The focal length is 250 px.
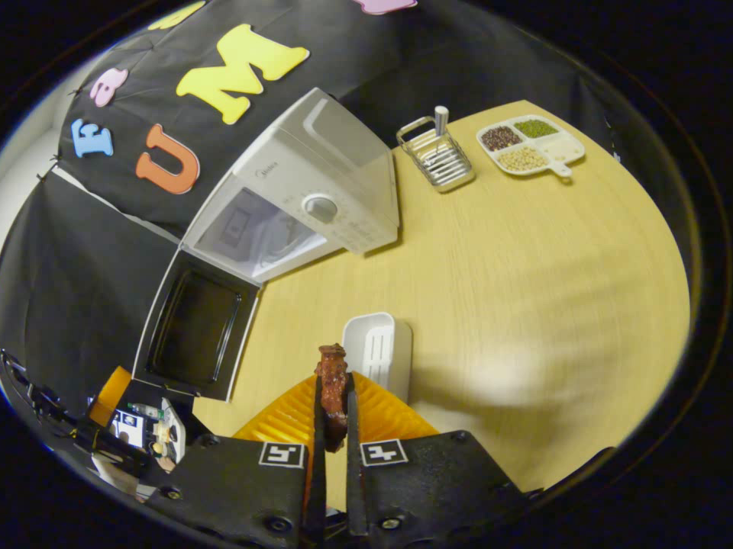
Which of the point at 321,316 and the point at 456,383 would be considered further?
the point at 321,316

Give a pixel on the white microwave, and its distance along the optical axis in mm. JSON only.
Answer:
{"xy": [323, 172], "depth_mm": 245}

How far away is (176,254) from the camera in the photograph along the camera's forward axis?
16.70 inches

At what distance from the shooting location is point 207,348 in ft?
1.45

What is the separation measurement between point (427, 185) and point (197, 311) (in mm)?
554

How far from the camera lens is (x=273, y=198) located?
271 millimetres

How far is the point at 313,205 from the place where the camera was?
0.28 m

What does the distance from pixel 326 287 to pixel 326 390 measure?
12.81 inches

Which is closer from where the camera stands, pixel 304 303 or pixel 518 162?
pixel 518 162

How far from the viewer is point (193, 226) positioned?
1.220ft

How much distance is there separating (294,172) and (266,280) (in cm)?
38.6

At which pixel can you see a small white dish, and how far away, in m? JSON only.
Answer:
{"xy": [378, 351], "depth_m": 0.285}

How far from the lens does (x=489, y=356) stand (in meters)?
0.21

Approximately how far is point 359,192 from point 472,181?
18.6 cm

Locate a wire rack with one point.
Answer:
(437, 152)

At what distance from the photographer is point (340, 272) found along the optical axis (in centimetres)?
42.4

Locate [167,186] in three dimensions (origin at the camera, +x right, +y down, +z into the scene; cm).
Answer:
(-78.7, -42.6, 68.8)

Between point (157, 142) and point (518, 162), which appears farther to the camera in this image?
point (157, 142)

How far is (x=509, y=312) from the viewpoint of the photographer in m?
0.22

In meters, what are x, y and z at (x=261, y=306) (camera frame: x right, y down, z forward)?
(-0.252, 0.088, 0.548)
